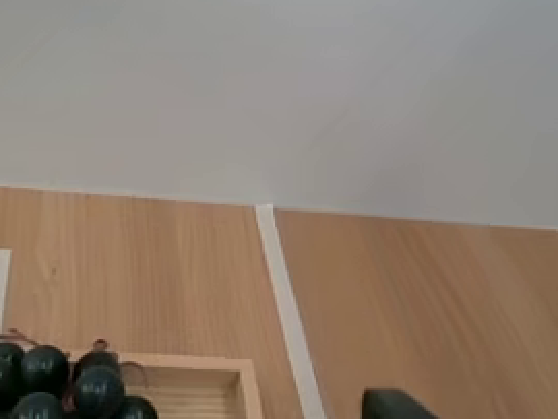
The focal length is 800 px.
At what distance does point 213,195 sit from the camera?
1.718 feet

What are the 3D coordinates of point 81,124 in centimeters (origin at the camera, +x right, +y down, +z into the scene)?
(-11.8, -5.1, 47.1)

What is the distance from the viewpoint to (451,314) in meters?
0.495

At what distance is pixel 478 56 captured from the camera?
490 millimetres

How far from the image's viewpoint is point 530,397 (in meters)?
0.457

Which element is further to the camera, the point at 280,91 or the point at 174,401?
the point at 280,91

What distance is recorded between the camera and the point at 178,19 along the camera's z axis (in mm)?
439

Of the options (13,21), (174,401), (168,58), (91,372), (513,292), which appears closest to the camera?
(91,372)

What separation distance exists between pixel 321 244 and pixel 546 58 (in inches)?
7.09

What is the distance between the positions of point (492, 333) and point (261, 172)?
0.569 ft

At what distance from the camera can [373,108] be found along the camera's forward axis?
502mm

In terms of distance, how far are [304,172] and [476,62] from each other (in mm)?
125

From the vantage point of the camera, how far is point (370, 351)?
0.455m

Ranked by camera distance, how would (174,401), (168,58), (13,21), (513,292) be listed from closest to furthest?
(174,401) → (13,21) → (168,58) → (513,292)

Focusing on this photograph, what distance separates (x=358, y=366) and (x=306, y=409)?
0.046 metres

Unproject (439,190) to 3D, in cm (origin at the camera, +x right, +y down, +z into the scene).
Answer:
(10.8, -1.3, 55.4)

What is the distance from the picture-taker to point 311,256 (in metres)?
0.507

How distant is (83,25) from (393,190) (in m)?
0.234

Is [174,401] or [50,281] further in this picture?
[50,281]

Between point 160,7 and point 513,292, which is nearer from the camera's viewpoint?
point 160,7

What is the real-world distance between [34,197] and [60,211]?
0.068 feet

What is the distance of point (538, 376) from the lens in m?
0.470

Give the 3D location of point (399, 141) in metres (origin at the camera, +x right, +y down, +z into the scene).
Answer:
(0.077, -0.044, 0.521)
